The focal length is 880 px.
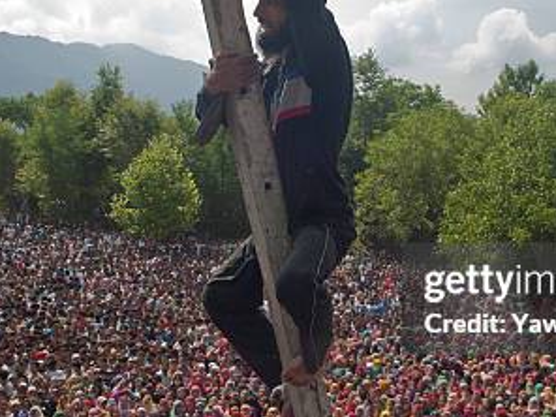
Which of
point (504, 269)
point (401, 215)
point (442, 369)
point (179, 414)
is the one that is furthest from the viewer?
point (401, 215)

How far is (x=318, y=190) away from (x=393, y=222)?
38.7 m

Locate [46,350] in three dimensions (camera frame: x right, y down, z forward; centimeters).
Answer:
(-497, 303, 1910)

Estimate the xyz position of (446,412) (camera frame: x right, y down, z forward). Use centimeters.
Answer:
(259, 313, 1358)

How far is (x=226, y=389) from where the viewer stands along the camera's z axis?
15.2 m

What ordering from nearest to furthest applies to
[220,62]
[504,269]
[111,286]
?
[220,62], [504,269], [111,286]

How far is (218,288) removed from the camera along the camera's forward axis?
10.4 feet

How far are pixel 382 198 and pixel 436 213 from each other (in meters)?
2.86

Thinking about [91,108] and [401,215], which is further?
[91,108]

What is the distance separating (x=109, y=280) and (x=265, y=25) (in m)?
30.5

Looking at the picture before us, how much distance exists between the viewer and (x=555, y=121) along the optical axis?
28.2m

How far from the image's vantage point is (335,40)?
2943 mm

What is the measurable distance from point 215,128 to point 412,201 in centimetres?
3921

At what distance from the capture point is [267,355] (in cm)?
317

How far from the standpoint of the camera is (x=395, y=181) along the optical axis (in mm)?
42577

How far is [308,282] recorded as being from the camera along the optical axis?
269 cm

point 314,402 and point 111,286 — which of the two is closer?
point 314,402

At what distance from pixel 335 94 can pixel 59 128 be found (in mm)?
61424

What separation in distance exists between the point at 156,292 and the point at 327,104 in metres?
27.3

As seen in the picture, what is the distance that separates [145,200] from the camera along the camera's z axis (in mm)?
46263

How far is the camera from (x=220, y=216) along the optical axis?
59.2 metres

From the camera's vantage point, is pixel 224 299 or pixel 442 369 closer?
pixel 224 299

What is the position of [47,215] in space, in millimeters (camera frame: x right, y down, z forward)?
(-16288, 441, 62637)
